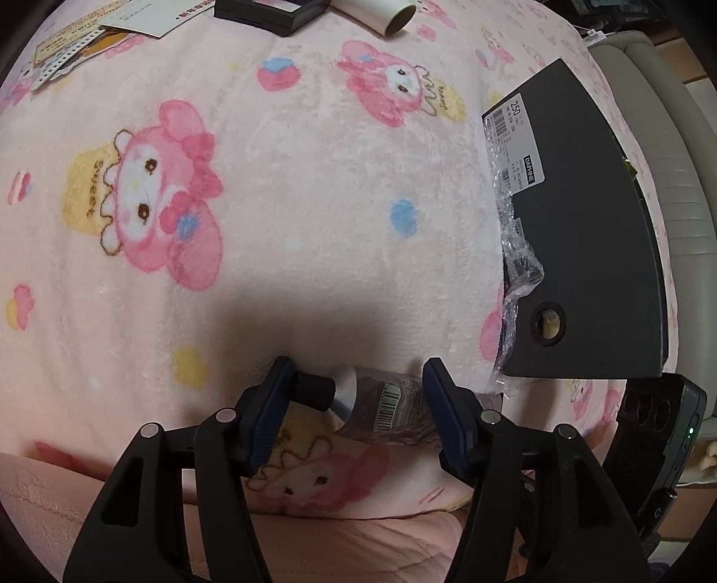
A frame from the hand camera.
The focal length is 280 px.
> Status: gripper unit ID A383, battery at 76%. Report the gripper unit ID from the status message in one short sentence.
The gripper unit ID is A383.
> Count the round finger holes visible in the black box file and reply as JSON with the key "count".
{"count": 1}
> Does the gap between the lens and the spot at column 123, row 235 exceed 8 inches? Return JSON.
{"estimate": false}
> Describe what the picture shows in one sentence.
A two-fingered gripper is around a tube with a black cap on a pink cartoon-print blanket, with a black box file to the right and some papers at the top left.
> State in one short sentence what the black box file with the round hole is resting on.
The black box file is on a pink blanket with cartoon characters.
